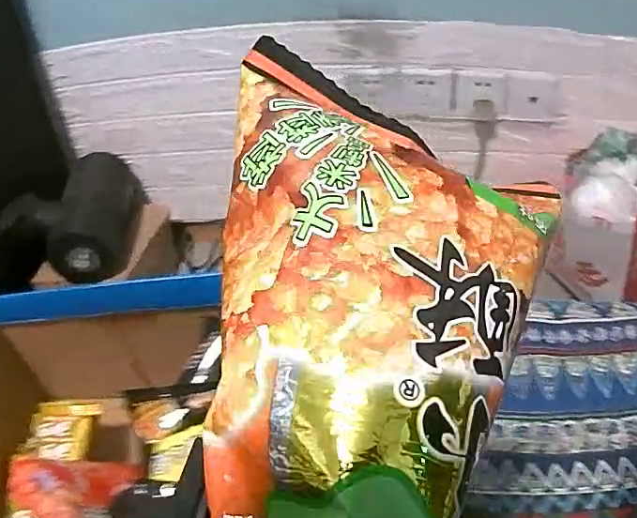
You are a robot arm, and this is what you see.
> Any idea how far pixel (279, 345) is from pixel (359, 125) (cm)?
Roughly 5.0 centimetres.
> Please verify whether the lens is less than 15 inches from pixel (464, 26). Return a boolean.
False
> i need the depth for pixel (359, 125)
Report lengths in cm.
Roughly 11.4 centimetres.
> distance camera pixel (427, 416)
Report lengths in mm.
Roughly 83 millimetres.
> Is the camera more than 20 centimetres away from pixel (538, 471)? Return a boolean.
True
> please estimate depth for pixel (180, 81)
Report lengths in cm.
Roughly 88.0 centimetres.
